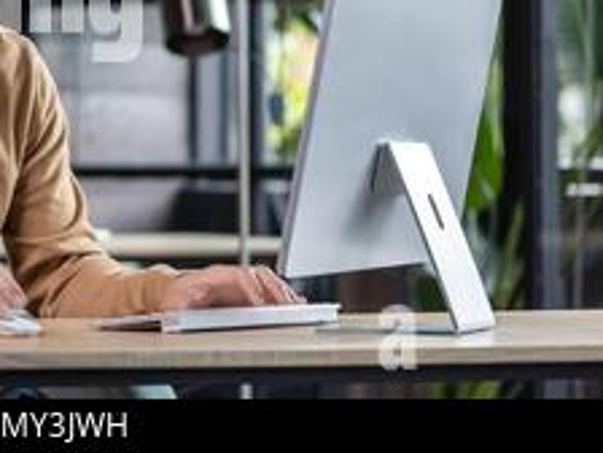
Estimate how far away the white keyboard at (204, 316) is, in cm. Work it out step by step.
Edge pixels: (98, 325), (339, 313)
Physical size ≈ 20.9 cm
Size in the image = sqrt((339 - 98)^2 + (325 - 313)^2) = 241 px
Focal length ≈ 3130 px
Depth = focal length * physical size / size in the image = 3130 * 20.9 / 241 = 271.4 cm
